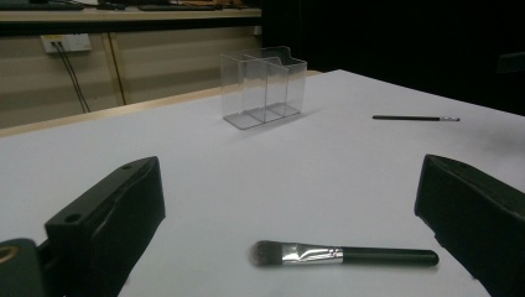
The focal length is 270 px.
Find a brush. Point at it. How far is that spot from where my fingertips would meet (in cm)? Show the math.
Where the fingertips would meet: at (285, 166), depth ≈ 11.4 cm
Brush: at (270, 253), depth ≈ 20.3 cm
Forward = object depth − fingertip depth = 20.3 − 11.4 = 8.9 cm
Right of the fingertips ≈ -0.4 cm
Down from the fingertips ≈ 7.1 cm
Total distance = √(forward² + right² + down²) = √(8.9² + (-0.4)² + 7.1²) = 11.4 cm
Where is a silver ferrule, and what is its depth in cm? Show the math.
Pixel: (300, 254)
Opposite edges: (282, 253), (342, 253)
Span in the image = 342 − 282 = 60 px
Real span ≈ 4.6 cm
Depth = focal length × real span / span in the image = 270 × 4.6 / 60 = 20.7 cm
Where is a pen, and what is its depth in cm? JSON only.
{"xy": [401, 118], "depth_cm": 45.0}
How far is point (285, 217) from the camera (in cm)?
24.6
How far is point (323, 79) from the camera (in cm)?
64.2
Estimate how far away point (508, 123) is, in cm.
45.0
